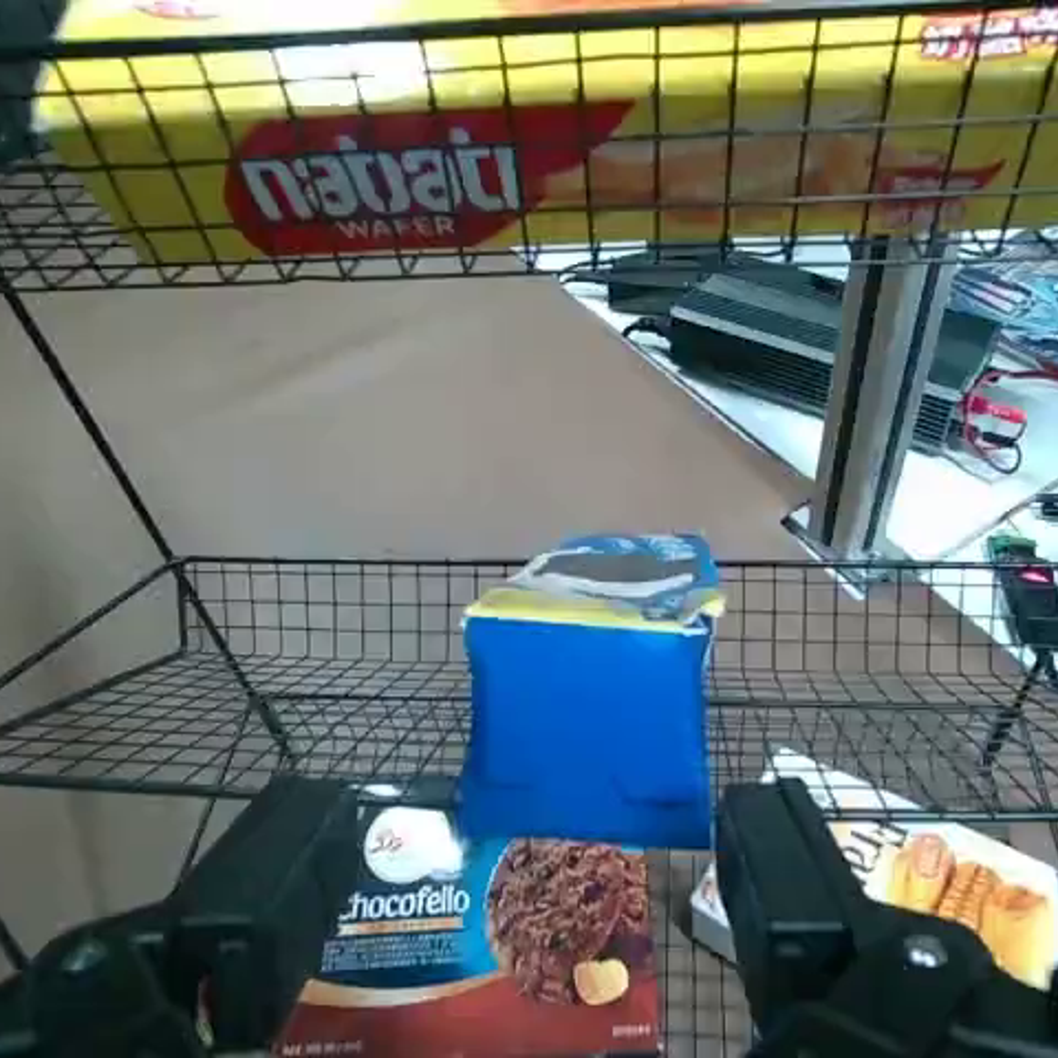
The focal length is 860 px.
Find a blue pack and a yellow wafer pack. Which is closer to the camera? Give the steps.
Blue pack: at (589, 649), depth ≈ 18.8 cm
Yellow wafer pack: at (834, 122), depth ≈ 14.6 cm
Comparison: 14.6 < 18.8
Answer: yellow wafer pack
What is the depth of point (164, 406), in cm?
75.9
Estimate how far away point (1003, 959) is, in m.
0.35
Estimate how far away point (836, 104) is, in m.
0.14
